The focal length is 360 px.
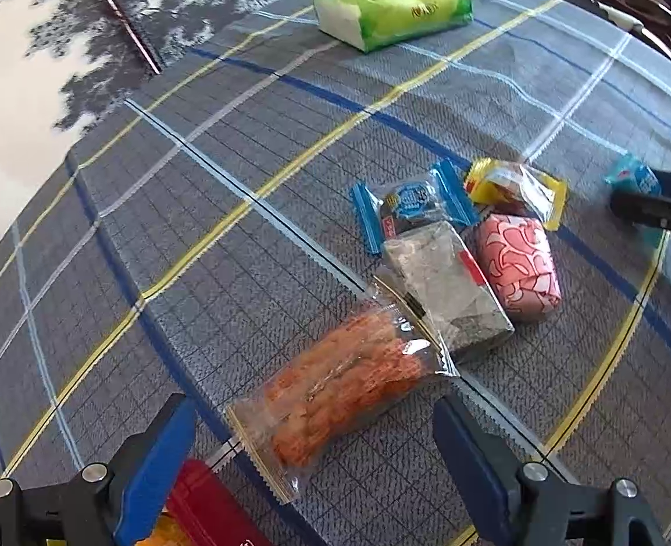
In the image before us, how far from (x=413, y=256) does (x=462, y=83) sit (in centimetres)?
18.2

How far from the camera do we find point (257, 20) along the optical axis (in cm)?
37.0

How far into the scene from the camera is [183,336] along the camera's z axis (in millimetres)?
190

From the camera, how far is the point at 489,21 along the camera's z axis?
0.294 metres

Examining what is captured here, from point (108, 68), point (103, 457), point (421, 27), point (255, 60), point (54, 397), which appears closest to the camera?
point (103, 457)

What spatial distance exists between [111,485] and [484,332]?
0.141m

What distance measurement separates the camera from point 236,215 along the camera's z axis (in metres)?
0.222

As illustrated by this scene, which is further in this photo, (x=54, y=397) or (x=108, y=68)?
(x=108, y=68)

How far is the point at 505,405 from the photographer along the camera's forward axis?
0.479 feet

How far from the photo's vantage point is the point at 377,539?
12.9 centimetres

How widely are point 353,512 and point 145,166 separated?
0.985 ft

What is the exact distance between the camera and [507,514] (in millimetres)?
59

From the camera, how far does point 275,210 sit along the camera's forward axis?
21.7 centimetres

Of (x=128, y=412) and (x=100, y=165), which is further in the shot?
(x=100, y=165)

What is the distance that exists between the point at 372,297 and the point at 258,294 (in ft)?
0.230

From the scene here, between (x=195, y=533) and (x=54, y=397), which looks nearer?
(x=195, y=533)

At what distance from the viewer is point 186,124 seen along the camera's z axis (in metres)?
0.285

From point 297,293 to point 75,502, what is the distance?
0.149 meters

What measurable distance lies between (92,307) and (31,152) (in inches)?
15.96

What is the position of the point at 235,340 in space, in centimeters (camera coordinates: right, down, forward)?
(-5.4, 3.6, 18.5)

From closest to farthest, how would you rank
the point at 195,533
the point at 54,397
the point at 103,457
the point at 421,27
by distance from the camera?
the point at 195,533 < the point at 103,457 < the point at 54,397 < the point at 421,27

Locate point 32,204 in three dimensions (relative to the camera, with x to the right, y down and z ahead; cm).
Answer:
(-35.8, -9.3, 31.0)

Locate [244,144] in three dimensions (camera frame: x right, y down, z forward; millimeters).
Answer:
(-67, -98, 253)
